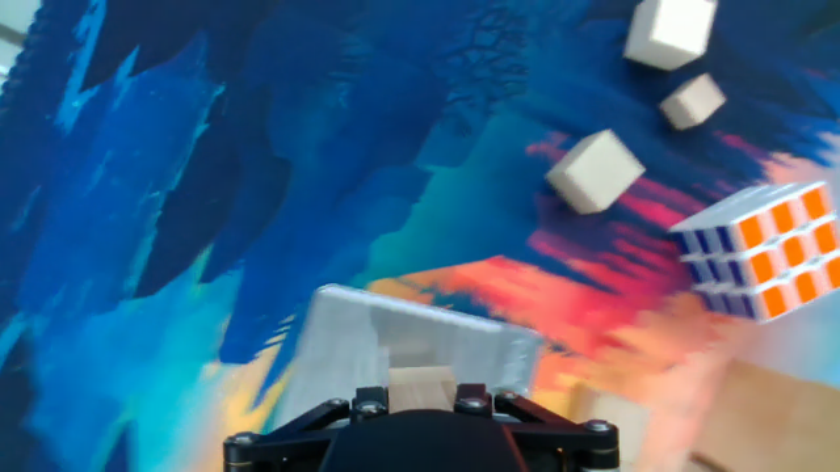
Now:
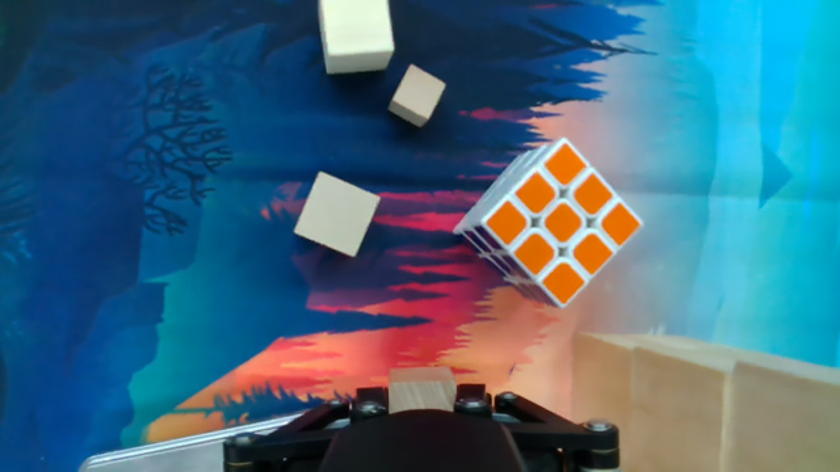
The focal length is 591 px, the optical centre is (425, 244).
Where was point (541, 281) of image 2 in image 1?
[760, 292]
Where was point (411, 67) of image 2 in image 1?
[703, 76]
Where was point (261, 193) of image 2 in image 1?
[534, 131]
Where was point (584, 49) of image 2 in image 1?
[831, 121]
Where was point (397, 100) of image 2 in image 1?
[679, 98]
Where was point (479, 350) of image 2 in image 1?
[651, 337]
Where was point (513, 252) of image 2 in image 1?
[748, 258]
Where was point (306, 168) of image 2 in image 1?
[577, 126]
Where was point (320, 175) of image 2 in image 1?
[604, 134]
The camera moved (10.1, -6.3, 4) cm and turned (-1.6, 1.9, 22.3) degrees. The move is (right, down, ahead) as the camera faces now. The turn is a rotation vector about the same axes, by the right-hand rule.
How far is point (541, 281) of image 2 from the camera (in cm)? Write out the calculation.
In image 1: (760, 292)
Lens distortion: small
With the camera's turn undone = (760, 292) rotated by (1.6, -1.9, -22.3) degrees = (726, 150)
Parallax in x = 726 - 541 = 185 px
Pixels from centre = 726 - 425 = 301 px
Depth = (focal length · move right - pixels from centre · move ahead) / parallax = (591 · 10.1 - 301 · 4) / 185 = (5969.1 - 1204) / 185 = 4765.1 / 185 = 25.8 cm
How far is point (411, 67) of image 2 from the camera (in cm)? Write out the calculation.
In image 1: (703, 76)
Lens distortion: small
With the camera's turn undone = (703, 76) rotated by (1.6, -1.9, -22.3) degrees = (596, -29)
Parallax in x = 596 - 411 = 185 px
Pixels from centre = 596 - 425 = 171 px
Depth = (focal length · move right - pixels from centre · move ahead) / parallax = (591 · 10.1 - 171 · 4) / 185 = (5969.1 - 684) / 185 = 5285.1 / 185 = 28.6 cm
